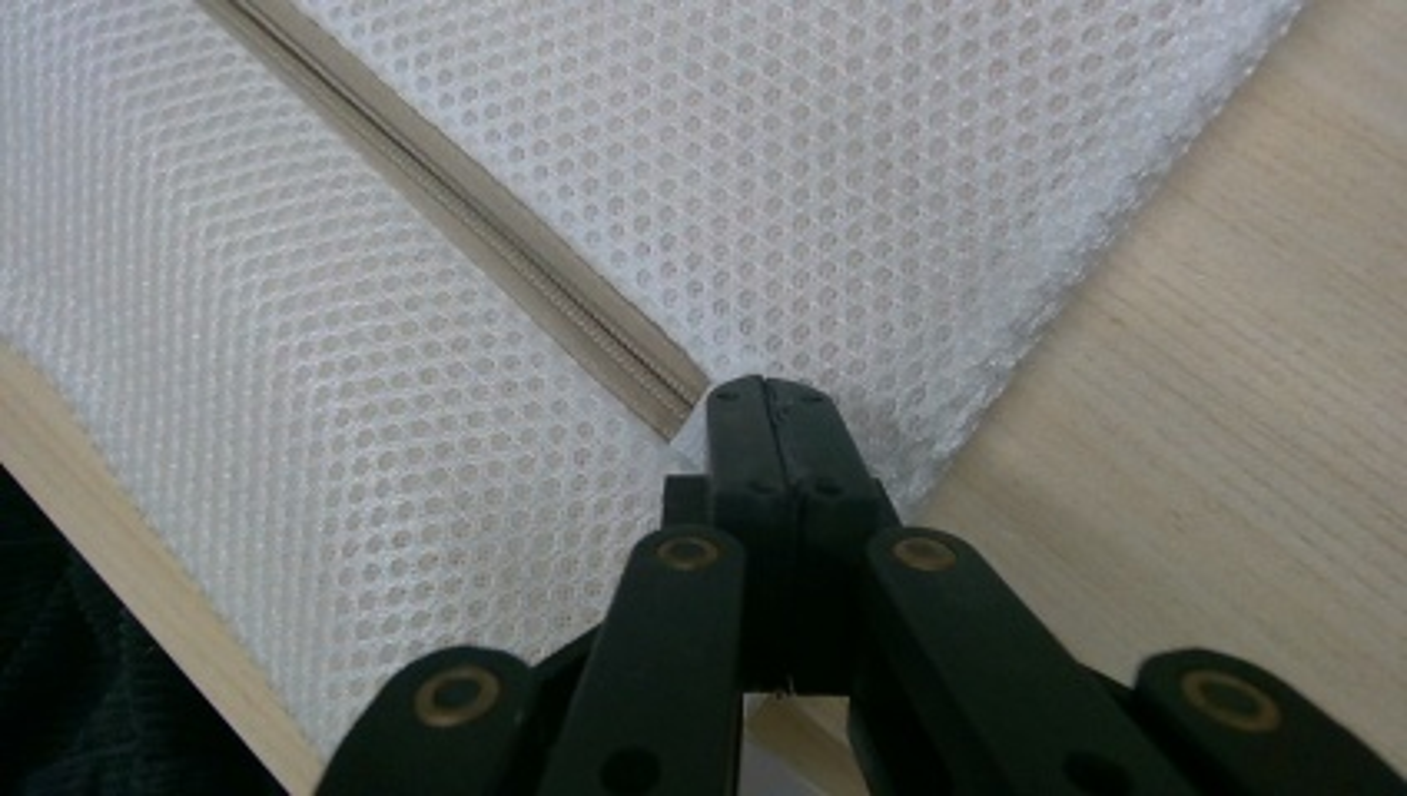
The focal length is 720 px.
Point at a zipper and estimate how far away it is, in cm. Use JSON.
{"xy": [466, 233], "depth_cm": 12.5}
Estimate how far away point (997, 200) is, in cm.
10.7
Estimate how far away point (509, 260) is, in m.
0.123
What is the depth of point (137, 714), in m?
0.148
